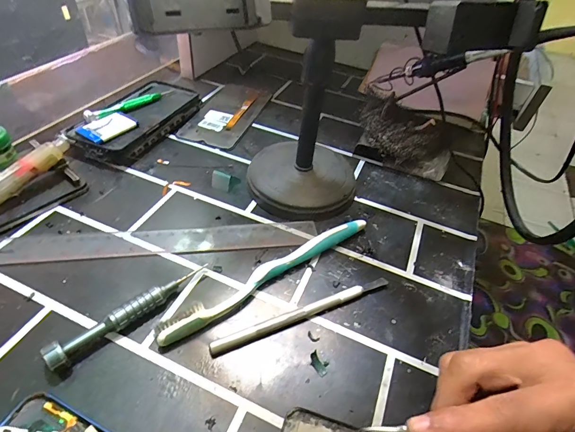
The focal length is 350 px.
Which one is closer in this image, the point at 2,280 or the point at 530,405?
the point at 530,405

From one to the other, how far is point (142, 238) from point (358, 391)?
0.20 m

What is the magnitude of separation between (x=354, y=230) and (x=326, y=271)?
0.151 ft

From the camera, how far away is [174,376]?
0.705ft

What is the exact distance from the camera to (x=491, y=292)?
48.73 inches

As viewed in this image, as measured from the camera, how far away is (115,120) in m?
0.36

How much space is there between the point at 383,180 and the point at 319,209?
0.10 metres

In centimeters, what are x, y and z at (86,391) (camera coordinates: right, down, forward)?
(-12.0, 10.5, 20.7)

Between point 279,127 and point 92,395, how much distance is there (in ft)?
1.06

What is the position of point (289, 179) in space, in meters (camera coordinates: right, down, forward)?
(0.002, -0.034, 0.328)

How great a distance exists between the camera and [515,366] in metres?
0.18

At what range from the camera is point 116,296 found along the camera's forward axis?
251 mm

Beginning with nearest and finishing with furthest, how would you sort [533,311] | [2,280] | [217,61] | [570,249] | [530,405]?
1. [530,405]
2. [2,280]
3. [217,61]
4. [533,311]
5. [570,249]

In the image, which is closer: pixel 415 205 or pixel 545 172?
pixel 415 205

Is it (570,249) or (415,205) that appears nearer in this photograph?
(415,205)

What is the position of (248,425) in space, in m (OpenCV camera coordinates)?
(-0.022, 0.120, 0.199)

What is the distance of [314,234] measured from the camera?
1.005 feet

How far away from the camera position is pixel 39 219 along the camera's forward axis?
294 millimetres

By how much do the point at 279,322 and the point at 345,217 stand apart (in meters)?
0.13

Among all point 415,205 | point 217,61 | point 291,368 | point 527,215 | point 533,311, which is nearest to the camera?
point 291,368

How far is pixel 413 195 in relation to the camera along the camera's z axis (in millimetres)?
354

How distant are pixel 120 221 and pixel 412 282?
0.25 metres

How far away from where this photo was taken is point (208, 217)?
310 millimetres
